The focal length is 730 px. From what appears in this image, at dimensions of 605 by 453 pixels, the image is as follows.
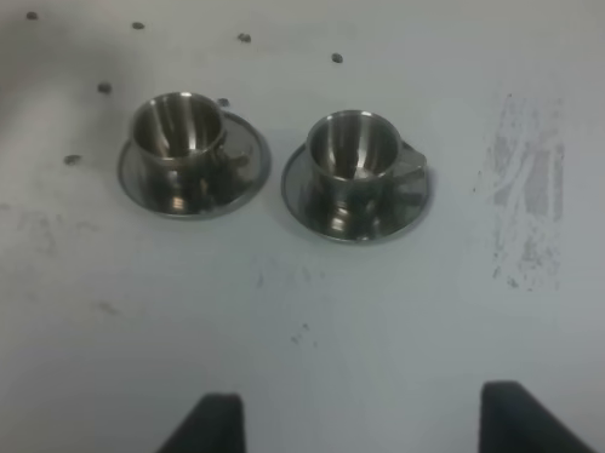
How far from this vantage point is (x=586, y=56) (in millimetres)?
546

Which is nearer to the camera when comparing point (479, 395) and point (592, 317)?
point (479, 395)

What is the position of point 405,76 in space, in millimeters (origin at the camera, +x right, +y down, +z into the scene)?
(75, -109, 535)

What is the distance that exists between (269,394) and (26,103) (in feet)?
0.932

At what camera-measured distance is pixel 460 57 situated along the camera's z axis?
21.53 inches

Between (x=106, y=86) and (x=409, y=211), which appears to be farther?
(x=106, y=86)

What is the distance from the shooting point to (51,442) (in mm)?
102

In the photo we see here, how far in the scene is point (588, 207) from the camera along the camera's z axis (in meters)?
0.455

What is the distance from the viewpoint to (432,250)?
436mm

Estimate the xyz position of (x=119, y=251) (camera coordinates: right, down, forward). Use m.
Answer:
(-0.109, 0.015, 0.439)

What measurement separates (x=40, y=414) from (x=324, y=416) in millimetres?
142

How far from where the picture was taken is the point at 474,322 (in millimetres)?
404

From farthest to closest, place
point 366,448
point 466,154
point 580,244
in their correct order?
1. point 466,154
2. point 580,244
3. point 366,448

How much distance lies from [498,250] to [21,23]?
40.1 cm

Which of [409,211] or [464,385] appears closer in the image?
[464,385]

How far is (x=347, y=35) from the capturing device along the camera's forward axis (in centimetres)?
56.5

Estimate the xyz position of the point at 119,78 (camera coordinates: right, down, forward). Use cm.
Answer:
(-13.2, -10.7, 53.7)

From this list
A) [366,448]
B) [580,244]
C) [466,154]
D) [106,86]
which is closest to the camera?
[366,448]

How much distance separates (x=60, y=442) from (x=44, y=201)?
385 millimetres

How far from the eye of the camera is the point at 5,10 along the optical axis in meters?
0.589

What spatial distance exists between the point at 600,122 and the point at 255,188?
243 mm

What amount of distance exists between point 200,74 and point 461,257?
0.781 ft

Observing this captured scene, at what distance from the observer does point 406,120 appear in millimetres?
506
